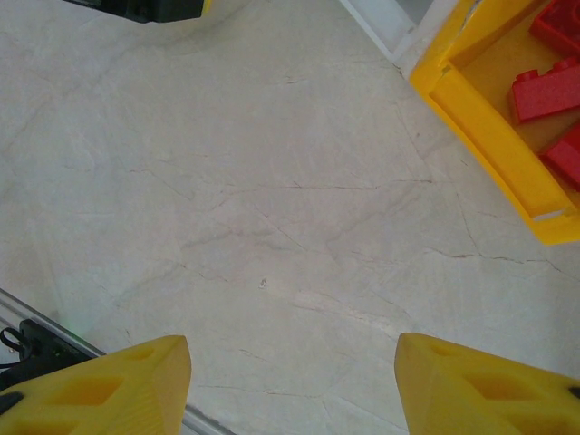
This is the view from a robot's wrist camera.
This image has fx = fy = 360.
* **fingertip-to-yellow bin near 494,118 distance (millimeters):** 160
